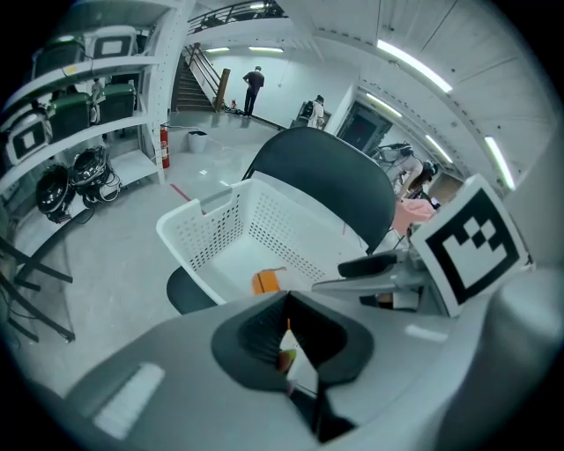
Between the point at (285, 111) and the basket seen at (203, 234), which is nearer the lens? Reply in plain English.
In this photo, of the basket seen at (203, 234) and the point at (285, 111), the one closer to the camera is the basket seen at (203, 234).

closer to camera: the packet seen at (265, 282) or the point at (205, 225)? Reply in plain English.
Checking the packet seen at (265, 282) against the point at (205, 225), the one with less depth is the point at (205, 225).

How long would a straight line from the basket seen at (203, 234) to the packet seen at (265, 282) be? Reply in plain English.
The actual distance between the basket seen at (203, 234) and the packet seen at (265, 282) is close to 18 cm.

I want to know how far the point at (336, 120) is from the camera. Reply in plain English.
The camera depth at the point at (336, 120) is 327 cm.

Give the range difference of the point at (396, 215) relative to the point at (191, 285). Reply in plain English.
The depth of the point at (396, 215) minus the depth of the point at (191, 285) comes out to 113 cm.

